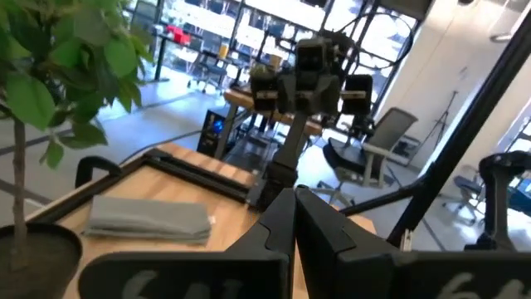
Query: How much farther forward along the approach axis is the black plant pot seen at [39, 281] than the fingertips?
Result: 14.3 centimeters forward.
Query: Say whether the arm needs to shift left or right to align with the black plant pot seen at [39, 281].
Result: From what I can see, left.
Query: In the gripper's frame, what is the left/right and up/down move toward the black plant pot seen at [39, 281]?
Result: Move 27.7 centimeters left and 19.2 centimeters down.
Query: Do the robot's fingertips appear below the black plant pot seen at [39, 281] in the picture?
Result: No.
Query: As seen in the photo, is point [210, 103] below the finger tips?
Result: No.
